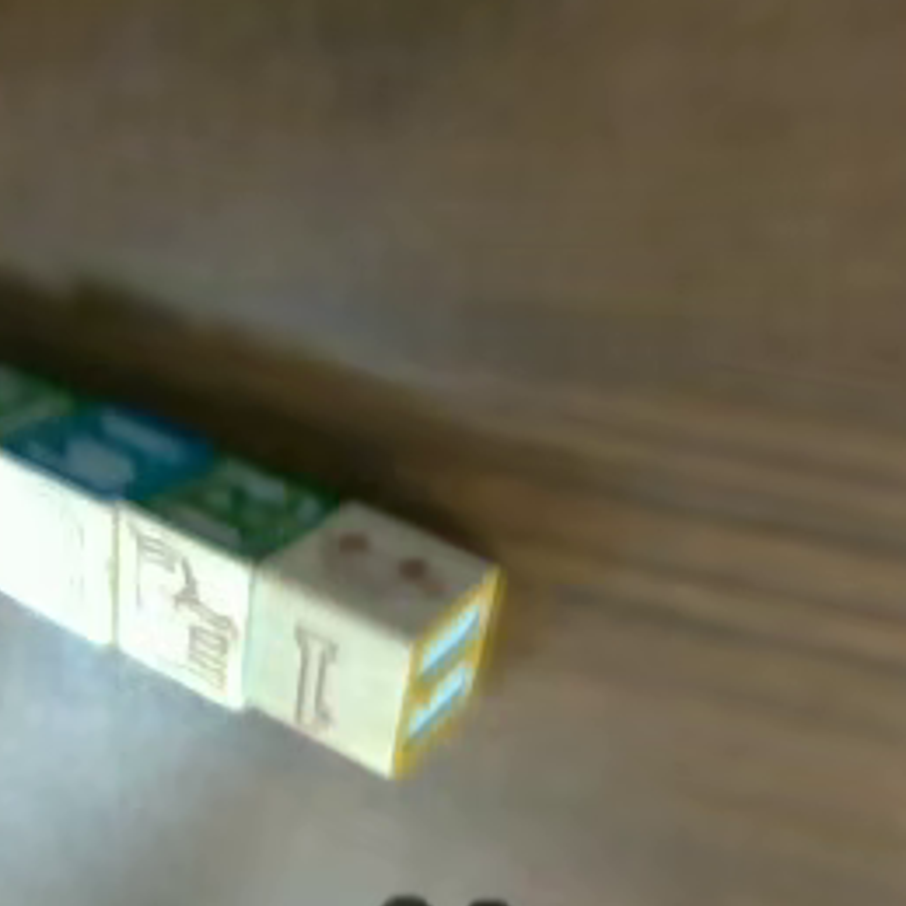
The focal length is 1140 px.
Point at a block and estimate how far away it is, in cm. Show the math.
Position in the image: (376, 599)
Endpoints: (315, 737), (418, 530)
Size in pixels = √((418 − 315)² + (737 − 530)²) = 231 px
Physical size ≈ 3.9 cm
Depth = focal length × physical size ÷ size in pixels = 1140 × 3.9 ÷ 231 = 19.2 cm
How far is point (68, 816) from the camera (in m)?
0.29
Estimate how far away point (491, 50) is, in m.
0.16
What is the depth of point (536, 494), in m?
0.19
